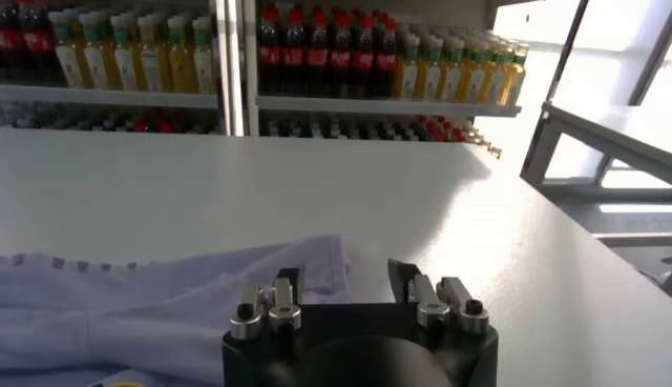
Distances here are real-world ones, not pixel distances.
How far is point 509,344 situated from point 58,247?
0.321 metres

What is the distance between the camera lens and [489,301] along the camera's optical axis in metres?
0.241

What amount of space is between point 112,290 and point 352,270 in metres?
0.174

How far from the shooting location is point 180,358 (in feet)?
0.707

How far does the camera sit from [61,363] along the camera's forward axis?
210 millimetres

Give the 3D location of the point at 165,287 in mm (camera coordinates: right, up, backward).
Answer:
(-127, -65, -252)

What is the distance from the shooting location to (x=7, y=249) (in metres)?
0.250

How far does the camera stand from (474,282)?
0.854ft

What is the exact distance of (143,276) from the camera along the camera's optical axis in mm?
254

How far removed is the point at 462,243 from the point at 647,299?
13.4 centimetres

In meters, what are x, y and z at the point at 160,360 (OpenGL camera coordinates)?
(-0.111, -0.100, -0.214)

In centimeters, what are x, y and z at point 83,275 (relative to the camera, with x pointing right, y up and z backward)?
(-18.6, -5.6, -25.0)

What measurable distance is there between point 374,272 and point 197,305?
0.128 metres

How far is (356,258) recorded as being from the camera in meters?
0.269

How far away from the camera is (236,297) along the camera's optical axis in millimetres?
247

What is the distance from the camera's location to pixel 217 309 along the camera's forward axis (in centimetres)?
24.2
